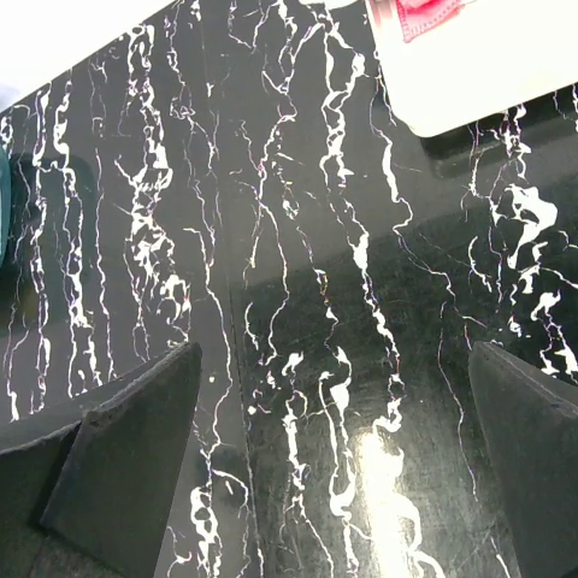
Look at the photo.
how far is the red towel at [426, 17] away from the gripper tips
A rough figure will do. Reply in plain English. -> Looks like 29 centimeters.
